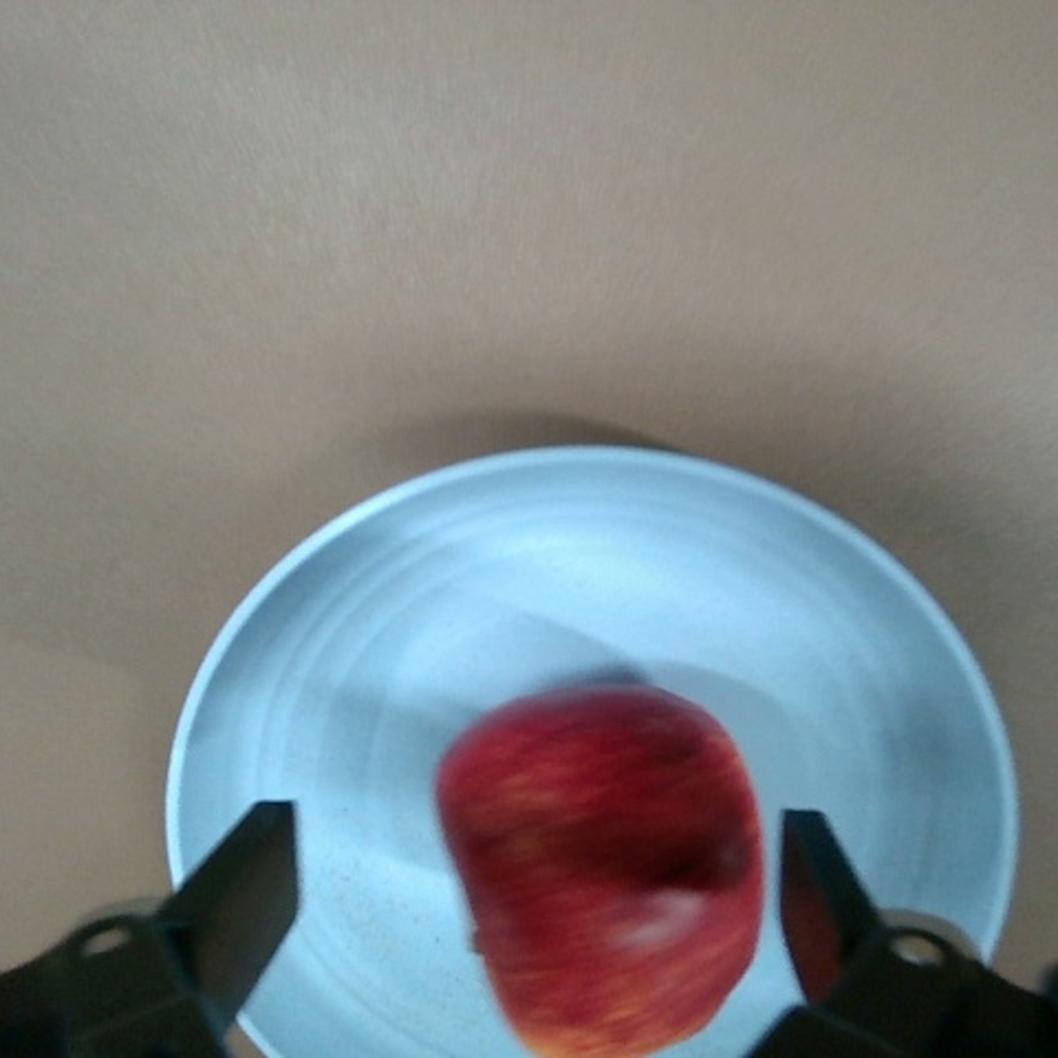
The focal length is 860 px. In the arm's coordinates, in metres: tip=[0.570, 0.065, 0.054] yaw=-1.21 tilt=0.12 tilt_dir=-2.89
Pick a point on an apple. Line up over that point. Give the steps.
Apple: pixel (598, 805)
Going straight down, the gripper lands at: (541, 840)
Offset right in the image ≈ 0.012 m
Offset up in the image ≈ 0.005 m
Image right, in the arm's axes = (cos(yaw), sin(yaw)) = (cos(-1.21), sin(-1.21)) = (0.353, -0.936)
Image up, in the arm's axes = (-sin(yaw), cos(yaw)) = (0.936, 0.353)
Move = offset right * image right + offset up * image up = 0.012 * (0.353, -0.936) + 0.005 * (0.936, 0.353) = (0.009, -0.009) m
New position = tip + move = (0.570, 0.065) + (0.009, -0.009) = (0.579, 0.056) m
Distance to move = sqrt(0.009^2 + (-0.009)^2) = 0.013 m
Lined up to begin with (within 0.02 m)? 0.013 < 0.02, so yes
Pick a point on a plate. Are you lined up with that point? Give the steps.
Plate: pixel (501, 578)
Going straight down, the gripper lands at: (541, 840)
Offset right in the image ≈ -0.012 m
Offset up in the image ≈ 0.043 m
Image right, in the arm's axes = (cos(yaw), sin(yaw)) = (cos(-1.21), sin(-1.21)) = (0.353, -0.936)
Image up, in the arm's axes = (-sin(yaw), cos(yaw)) = (0.936, 0.353)
Move = offset right * image right + offset up * image up = -0.012 * (0.353, -0.936) + 0.043 * (0.936, 0.353) = (0.036, 0.026) m
New position = tip + move = (0.570, 0.065) + (0.036, 0.026) = (0.606, 0.091) m
Distance to move = sqrt(0.036^2 + 0.026^2) = 0.044 m
Lined up (within 0.02 m)? 0.044 >= 0.02, so no
